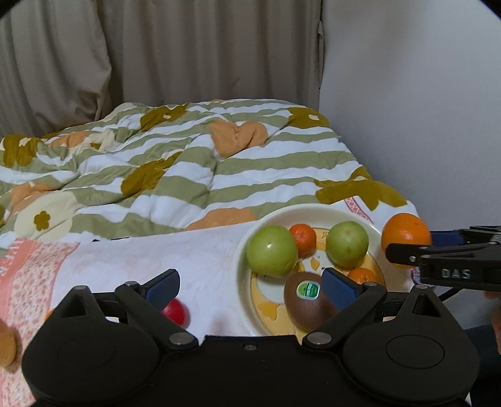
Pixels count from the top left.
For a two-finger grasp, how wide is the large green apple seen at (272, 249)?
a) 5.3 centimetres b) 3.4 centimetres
a

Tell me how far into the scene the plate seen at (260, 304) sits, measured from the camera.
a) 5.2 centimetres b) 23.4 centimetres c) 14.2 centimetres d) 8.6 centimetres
b

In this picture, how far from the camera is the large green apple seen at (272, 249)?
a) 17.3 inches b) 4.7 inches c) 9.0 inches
c

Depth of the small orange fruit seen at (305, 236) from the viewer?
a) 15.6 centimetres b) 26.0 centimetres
b

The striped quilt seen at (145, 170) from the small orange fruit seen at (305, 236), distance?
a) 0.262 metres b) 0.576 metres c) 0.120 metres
b

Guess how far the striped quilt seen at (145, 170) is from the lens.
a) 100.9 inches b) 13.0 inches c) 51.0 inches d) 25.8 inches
d

